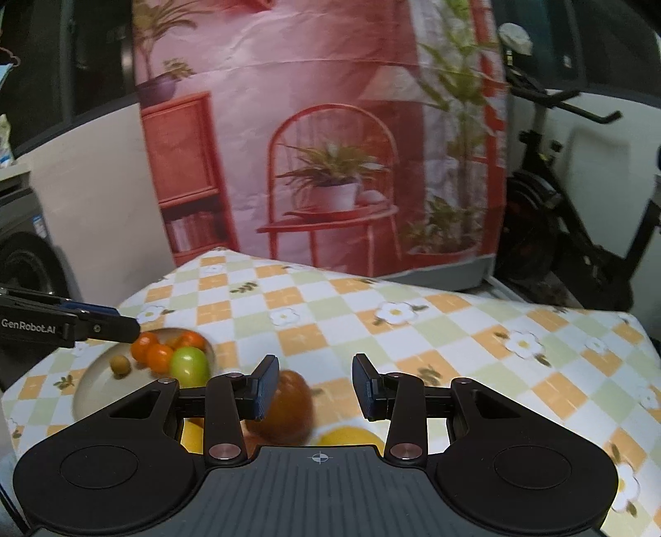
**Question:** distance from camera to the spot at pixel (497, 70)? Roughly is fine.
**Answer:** ~78 cm

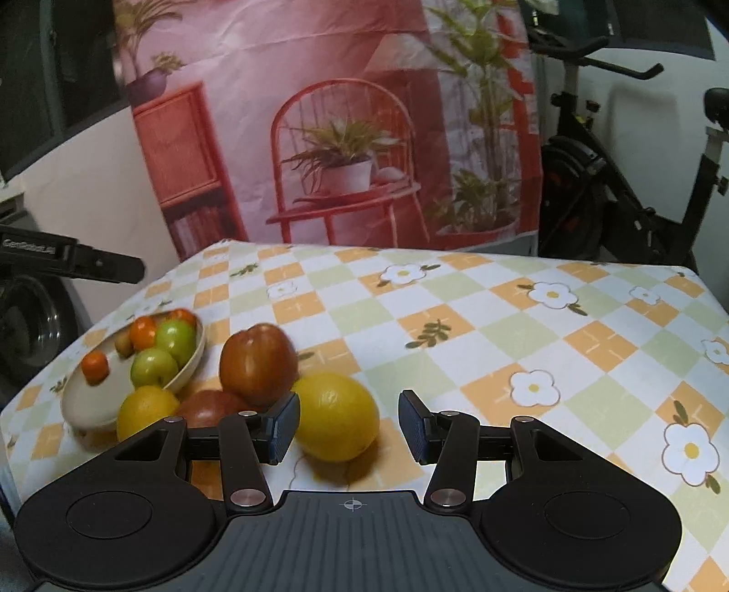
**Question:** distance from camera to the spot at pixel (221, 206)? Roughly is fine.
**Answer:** ~84 cm

